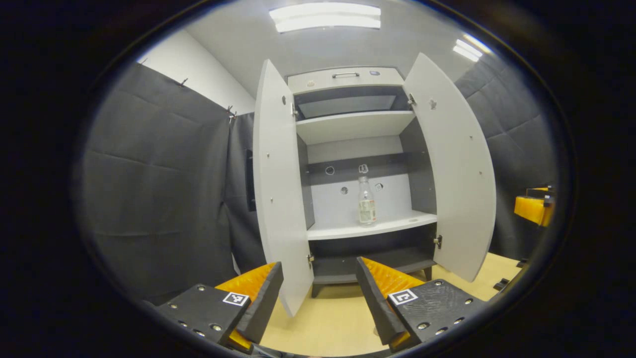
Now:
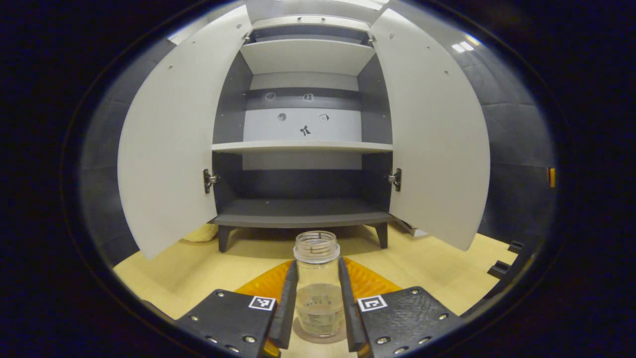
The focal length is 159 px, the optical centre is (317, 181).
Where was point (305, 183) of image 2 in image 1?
[370, 241]
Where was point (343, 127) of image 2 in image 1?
[395, 192]
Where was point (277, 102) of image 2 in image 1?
[337, 176]
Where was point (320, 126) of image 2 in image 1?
[377, 195]
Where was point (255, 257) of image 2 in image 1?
[340, 300]
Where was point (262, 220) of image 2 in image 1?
[349, 279]
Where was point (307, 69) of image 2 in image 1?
[355, 137]
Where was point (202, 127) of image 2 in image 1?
[300, 225]
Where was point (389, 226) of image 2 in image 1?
[433, 267]
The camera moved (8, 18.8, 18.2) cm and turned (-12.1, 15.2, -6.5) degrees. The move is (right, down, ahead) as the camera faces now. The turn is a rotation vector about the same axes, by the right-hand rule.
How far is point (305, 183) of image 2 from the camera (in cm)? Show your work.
In image 1: (370, 241)
Lens distortion: too large to triangulate
Depth: about 62.6 cm
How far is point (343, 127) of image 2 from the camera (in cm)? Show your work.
In image 1: (395, 192)
Lens distortion: too large to triangulate
Depth: about 64.4 cm
